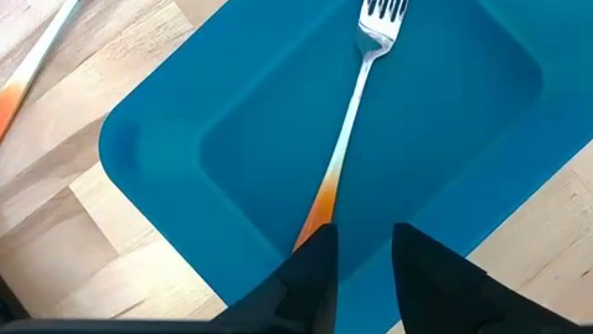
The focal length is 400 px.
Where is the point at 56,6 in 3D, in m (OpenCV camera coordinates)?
(-0.128, -0.086, 0.224)

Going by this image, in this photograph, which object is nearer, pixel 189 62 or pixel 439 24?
pixel 189 62

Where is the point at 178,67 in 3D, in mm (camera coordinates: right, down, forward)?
(-47, -40, 164)

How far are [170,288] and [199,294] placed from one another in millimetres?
16

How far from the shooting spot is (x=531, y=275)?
7.82 inches

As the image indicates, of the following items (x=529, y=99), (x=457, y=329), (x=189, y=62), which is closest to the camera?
(x=457, y=329)

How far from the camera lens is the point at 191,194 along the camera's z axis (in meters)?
0.202

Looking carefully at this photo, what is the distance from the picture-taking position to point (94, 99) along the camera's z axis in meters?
0.221

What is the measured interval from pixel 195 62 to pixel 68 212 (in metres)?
0.117

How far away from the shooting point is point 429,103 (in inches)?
7.95

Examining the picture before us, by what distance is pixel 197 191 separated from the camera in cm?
20.6

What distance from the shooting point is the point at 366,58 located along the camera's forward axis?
0.203m

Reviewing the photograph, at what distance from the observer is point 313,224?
0.205m

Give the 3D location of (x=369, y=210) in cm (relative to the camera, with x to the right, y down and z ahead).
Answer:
(3.8, 2.2, 20.5)

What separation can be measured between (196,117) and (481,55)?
148 mm

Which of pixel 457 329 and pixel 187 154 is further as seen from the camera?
pixel 187 154

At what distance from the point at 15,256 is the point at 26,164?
0.164 feet

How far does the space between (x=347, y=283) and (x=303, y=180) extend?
5.7cm

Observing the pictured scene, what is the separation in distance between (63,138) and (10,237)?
0.061 meters

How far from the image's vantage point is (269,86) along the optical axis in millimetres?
210

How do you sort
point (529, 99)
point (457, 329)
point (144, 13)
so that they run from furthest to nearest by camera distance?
point (144, 13) > point (529, 99) > point (457, 329)

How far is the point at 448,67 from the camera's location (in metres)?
0.201

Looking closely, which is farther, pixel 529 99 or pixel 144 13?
pixel 144 13
